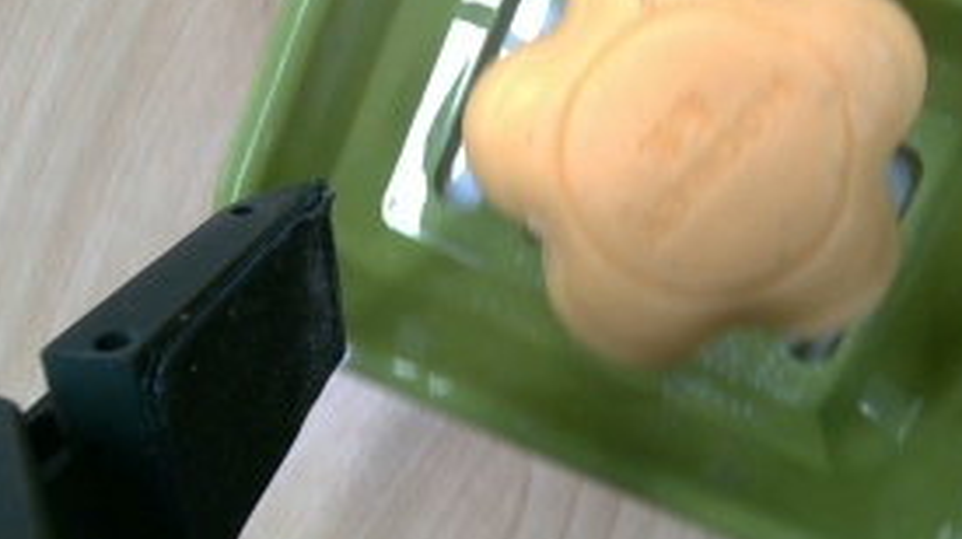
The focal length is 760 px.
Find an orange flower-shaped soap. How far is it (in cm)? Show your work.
Pixel: (701, 124)
Edge pixels: (497, 62), (899, 244)
Size in the image = √((899 − 497)² + (244 − 62)²) = 441 px
Real size ≈ 5.7 cm
Distance = focal length × real size ÷ size in the image = 760 × 5.7 ÷ 441 = 9.8 cm
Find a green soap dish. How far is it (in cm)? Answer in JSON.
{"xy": [386, 12], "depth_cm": 11.8}
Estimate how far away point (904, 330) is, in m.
0.129
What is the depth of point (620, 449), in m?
0.116
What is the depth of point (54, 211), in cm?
15.2
